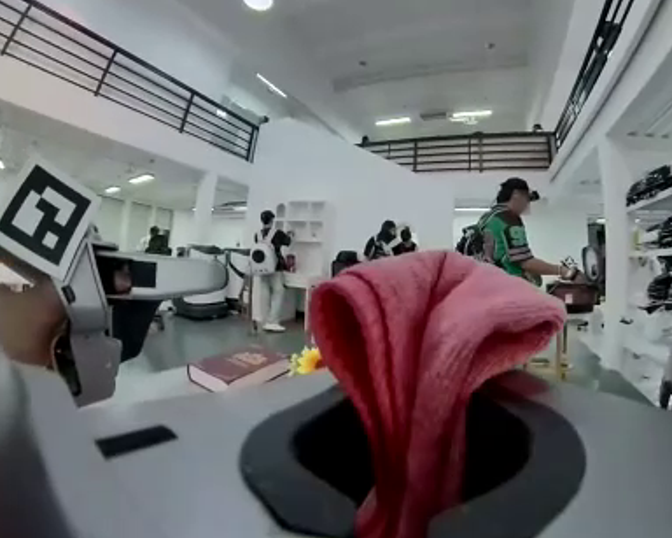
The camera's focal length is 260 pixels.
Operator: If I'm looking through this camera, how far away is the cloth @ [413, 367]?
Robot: around 3.1 inches
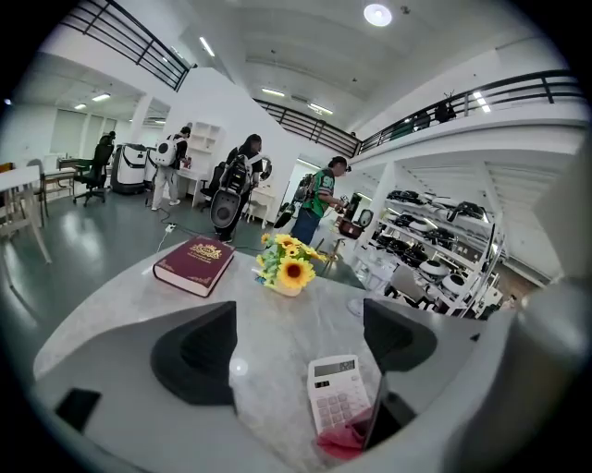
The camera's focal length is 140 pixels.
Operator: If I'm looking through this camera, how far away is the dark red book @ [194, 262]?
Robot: around 12.7 inches
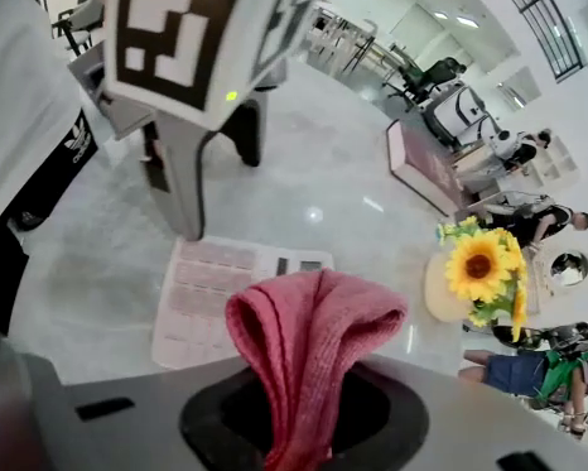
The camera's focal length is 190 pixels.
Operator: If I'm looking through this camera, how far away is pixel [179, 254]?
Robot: around 6.3 inches
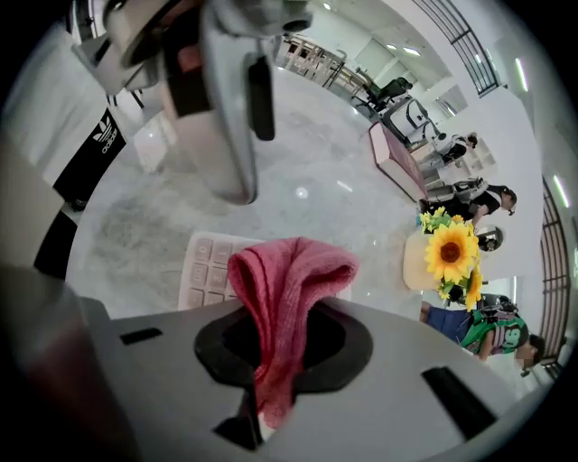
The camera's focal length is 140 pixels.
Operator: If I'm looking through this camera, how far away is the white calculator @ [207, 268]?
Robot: around 4.1 inches
